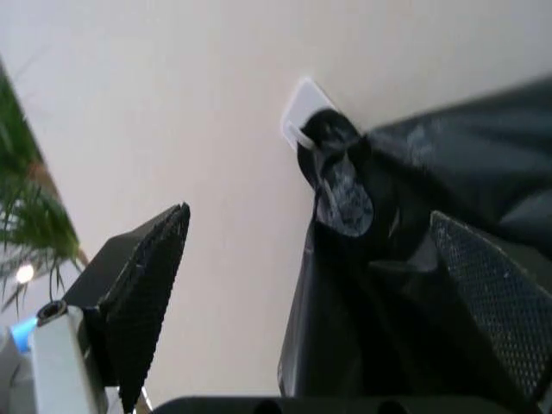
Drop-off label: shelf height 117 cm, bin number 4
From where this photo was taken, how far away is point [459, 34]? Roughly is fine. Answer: roughly 0.20 m
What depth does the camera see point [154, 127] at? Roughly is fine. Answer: roughly 0.43 m
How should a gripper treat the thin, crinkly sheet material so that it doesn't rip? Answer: Pinch gently and pull slowly
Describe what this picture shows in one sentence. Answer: A black plastic bag hangs from a small white hook on a pale wall, with dark gripper fingers at the edges and some green leaves at the left.
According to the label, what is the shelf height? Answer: The shelf height is 117 cm.
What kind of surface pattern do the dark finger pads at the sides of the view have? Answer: They have a fine grid of small bumps or dots.
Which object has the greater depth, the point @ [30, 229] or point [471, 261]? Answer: the point @ [30, 229]
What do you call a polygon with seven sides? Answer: A heptagon
